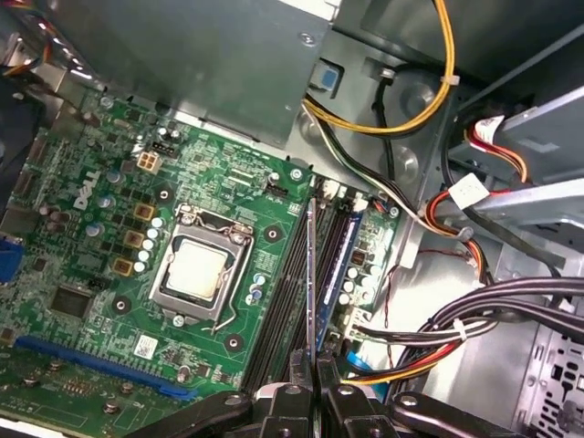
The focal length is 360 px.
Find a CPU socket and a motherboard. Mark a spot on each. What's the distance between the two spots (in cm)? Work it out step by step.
CPU socket: at (205, 259), depth ≈ 23.1 cm
Motherboard: at (152, 251), depth ≈ 23.1 cm
Difference across the image ≈ 3.4 cm
Depth difference = 23.1 - 23.1 = 0.0 cm
Total distance = √(difference across the image² + depth difference²) = √(3.4² + 0.0²) = 3.4 cm
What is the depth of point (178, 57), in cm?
16.8
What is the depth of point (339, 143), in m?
0.241
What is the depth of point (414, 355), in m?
0.201
